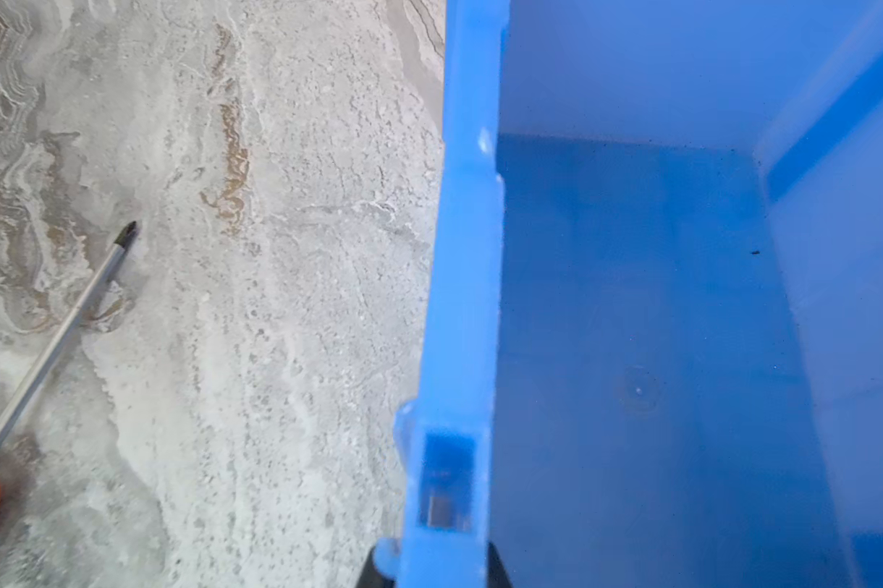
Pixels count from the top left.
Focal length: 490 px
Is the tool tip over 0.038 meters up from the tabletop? yes
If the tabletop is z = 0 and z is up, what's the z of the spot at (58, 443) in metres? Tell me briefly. The spot at (58, 443) is 0.000 meters above the tabletop.
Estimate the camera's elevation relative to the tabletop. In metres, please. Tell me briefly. The camera is 0.173 meters above the tabletop.
